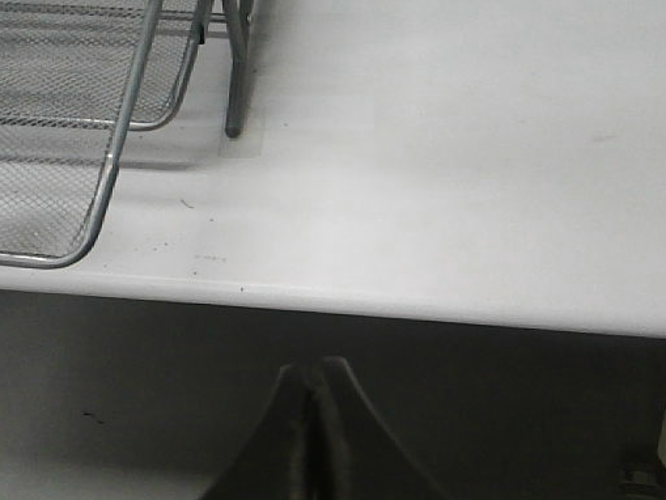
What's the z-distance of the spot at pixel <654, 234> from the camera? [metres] 0.401 m
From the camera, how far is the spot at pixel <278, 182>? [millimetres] 426 mm
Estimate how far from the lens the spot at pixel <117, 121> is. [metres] 0.298 m
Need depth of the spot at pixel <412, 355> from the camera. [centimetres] 110.1 cm
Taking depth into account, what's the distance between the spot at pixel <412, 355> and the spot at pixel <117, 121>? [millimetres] 870 mm
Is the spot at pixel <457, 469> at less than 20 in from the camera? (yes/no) no
